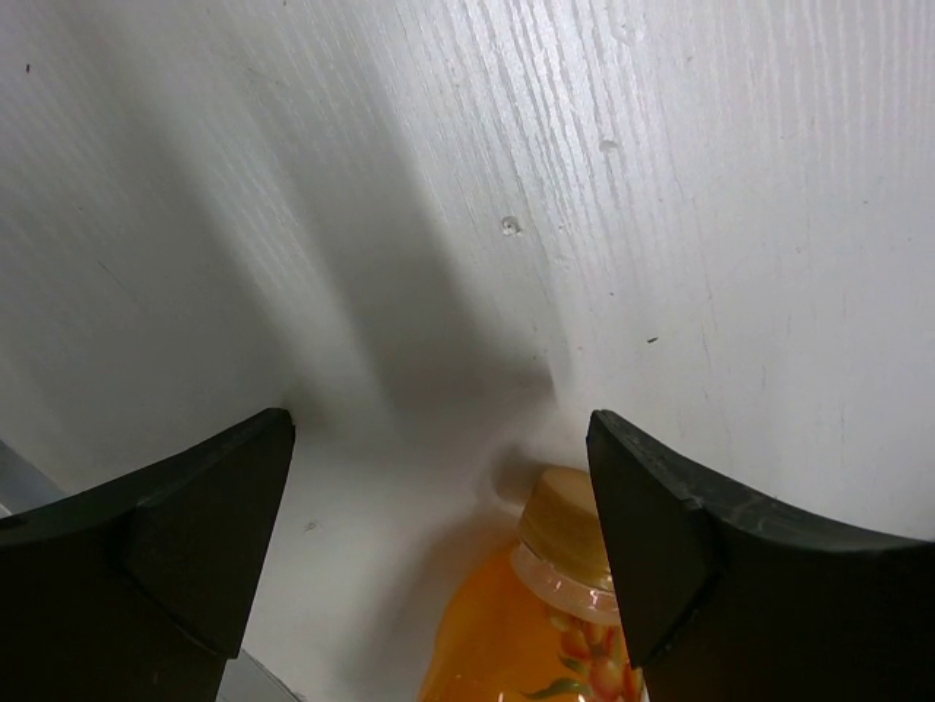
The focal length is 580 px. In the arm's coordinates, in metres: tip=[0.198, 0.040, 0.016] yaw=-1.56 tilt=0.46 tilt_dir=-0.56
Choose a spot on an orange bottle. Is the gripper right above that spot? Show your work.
Orange bottle: at (531, 625)
Where the gripper would land: (428, 400)
Error right in the image: about 0.018 m
Error up in the image: about -0.053 m
Image right, in the arm's axes = (cos(yaw), sin(yaw)) = (cos(-1.56), sin(-1.56)) = (0.011, -1.000)
Image up, in the arm's axes = (-sin(yaw), cos(yaw)) = (1.000, 0.011)
Move = error right * image right + error up * image up = 0.018 * (0.011, -1.000) + (-0.053) * (1.000, 0.011) = (-0.053, -0.019) m
Goal = tip + move = (0.198, 0.040) + (-0.053, -0.019) = (0.145, 0.021) m
Length of the move = sqrt((-0.053)^2 + (-0.019)^2) = 0.056 m
Lined up (within 0.02 m)? 0.056 >= 0.02, so no
